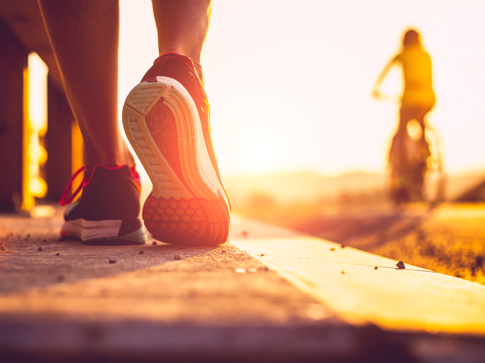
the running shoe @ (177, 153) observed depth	0.506 meters.
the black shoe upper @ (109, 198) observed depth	0.587 meters.
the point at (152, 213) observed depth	0.520 meters.
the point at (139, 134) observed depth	0.513 meters.
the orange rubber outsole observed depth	0.511 meters.
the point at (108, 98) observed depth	0.577 meters.
